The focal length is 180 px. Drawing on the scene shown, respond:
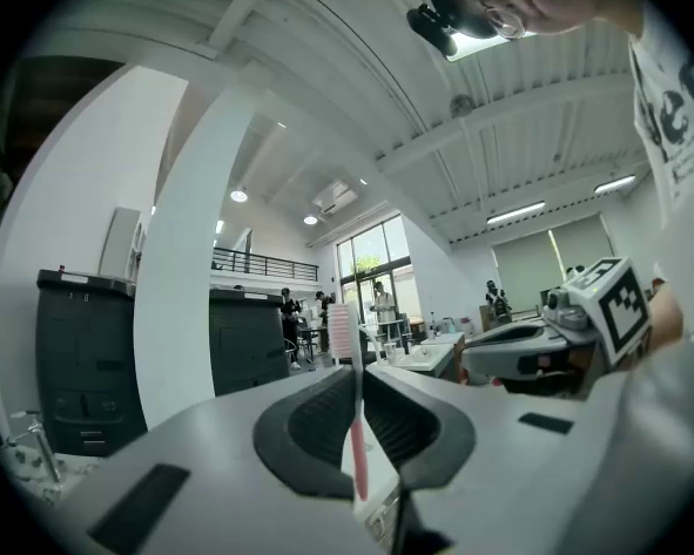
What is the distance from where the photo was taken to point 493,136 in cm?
136.5

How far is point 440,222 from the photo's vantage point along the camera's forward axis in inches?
126.66

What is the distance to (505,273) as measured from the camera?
3808mm

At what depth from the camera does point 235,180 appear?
17.548 feet

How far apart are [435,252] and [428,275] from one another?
0.73m

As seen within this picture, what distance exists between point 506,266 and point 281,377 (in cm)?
559.8

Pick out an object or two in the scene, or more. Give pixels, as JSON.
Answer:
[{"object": "pink toothbrush", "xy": [356, 433]}]

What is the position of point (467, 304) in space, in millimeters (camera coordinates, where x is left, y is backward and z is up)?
(-3379, -4326, -774)

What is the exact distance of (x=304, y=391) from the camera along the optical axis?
0.07 m

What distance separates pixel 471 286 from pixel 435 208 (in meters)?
2.76

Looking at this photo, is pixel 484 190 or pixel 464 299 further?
pixel 464 299

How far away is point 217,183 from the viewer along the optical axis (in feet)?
1.72

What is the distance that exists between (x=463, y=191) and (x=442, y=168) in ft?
2.77

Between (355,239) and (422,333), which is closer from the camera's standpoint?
(422,333)

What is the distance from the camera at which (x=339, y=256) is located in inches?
301.57

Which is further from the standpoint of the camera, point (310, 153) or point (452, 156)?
point (310, 153)

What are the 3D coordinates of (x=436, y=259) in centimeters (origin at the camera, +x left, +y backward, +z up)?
(-271.6, -500.1, 53.4)

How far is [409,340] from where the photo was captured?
1.60 meters
